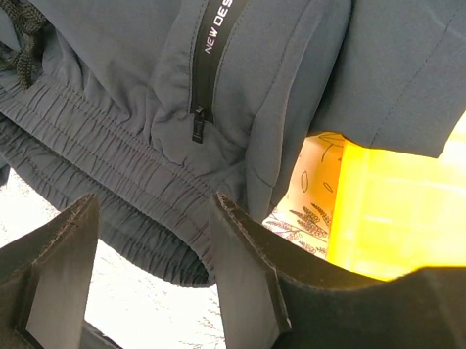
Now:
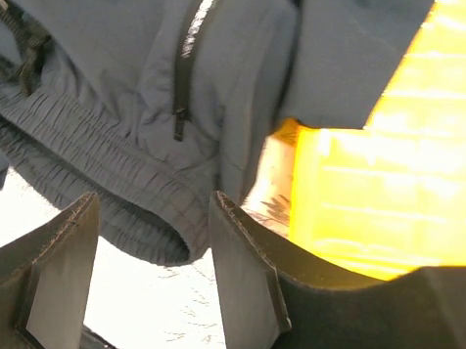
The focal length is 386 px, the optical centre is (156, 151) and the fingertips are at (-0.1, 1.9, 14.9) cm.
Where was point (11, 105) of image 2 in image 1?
[9, 98]
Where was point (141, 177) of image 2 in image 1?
[155, 182]
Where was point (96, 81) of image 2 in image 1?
[102, 73]
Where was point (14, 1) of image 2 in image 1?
out of view
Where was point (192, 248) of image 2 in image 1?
[211, 271]
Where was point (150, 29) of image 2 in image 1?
[165, 13]
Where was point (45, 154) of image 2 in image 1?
[49, 152]
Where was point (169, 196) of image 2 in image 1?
[187, 207]
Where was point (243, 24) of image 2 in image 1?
[281, 14]
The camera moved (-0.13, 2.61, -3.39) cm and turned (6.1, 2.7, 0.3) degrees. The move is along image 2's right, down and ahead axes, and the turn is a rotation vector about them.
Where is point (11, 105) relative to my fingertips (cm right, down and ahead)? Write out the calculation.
Match in image 1: (9, 98)
Lens distortion: small
Corrected for the turn = (9, 98) rotated by (-6.1, -2.7, -0.3) degrees = (-11, 140)
Parallax in y = 140 - 105 = 35 px
Pixels from centre = 140 - 151 = -11 px
Depth = (focal length × move down - pixels from centre × move ahead) / parallax = (386 × 2.61 - (-11) × (-3.39)) / 35 = (1007.46 - 37.29) / 35 = 970.17 / 35 = 27.7 cm
Right of the camera ≈ -10.6 cm
Down from the camera ≈ -3.4 cm
Offset = (right, down, depth) - fingertips = (-10.6, -3.4, 27.7) - (-0.1, 1.9, 14.9) = (-10.5, -5.3, 12.8) cm
Between the fingers? no
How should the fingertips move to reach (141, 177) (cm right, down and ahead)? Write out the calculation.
Match in image 1: (155, 182)
Lens distortion: small
Corrected for the turn = (155, 182) rotated by (-6.1, -2.7, -0.3) degrees = (137, 224)
Parallax in y = 224 - 177 = 47 px
Pixels from centre = 224 - 151 = 73 px
Depth = (focal length × move down - pixels from centre × move ahead) / parallax = (386 × 2.61 - 73 × (-3.39)) / 47 = (1007.46 - (-247.47)) / 47 = 1254.93 / 47 = 26.7 cm
Right of the camera = (x - centre x) × depth / focal length = (141 - 156) × 26.7 / 386 = -1.0 cm
Down from the camera = (y - centre y) × depth / focal length = (177 - 151) × 26.7 / 386 = 1.8 cm
Offset = (right, down, depth) - fingertips = (-1.0, 1.8, 26.7) - (-0.1, 1.9, 14.9) = (-0.9, -0.1, 11.8) cm
Between the fingers? no
